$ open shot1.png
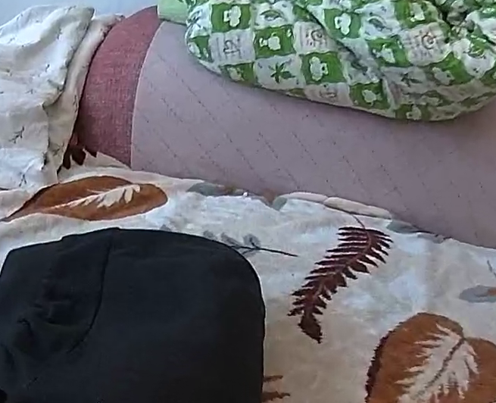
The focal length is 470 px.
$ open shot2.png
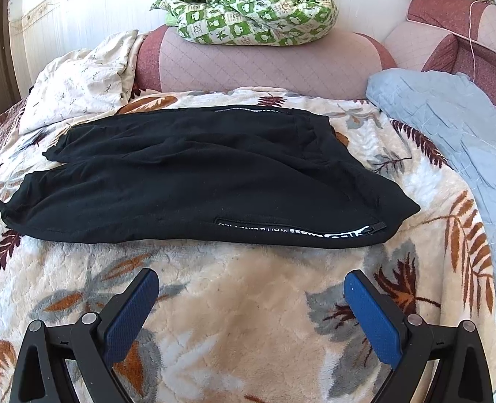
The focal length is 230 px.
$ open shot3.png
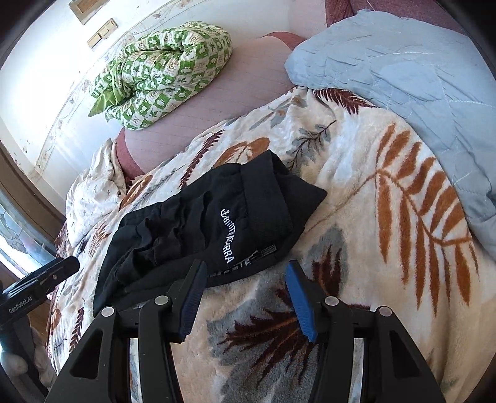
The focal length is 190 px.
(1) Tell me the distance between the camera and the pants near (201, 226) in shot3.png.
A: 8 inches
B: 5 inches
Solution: A
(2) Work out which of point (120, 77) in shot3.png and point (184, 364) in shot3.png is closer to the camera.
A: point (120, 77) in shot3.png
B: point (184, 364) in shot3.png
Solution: B
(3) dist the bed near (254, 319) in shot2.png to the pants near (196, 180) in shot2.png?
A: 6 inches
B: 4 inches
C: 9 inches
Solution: A
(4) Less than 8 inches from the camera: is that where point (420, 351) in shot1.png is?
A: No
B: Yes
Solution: A
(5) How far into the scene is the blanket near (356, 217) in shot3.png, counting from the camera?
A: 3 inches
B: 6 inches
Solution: B
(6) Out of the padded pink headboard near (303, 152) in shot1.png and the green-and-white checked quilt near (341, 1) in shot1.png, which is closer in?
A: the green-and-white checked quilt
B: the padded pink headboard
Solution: A
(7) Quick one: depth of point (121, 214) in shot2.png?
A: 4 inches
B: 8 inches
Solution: B
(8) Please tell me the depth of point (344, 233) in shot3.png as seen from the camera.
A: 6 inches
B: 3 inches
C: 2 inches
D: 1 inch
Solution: A
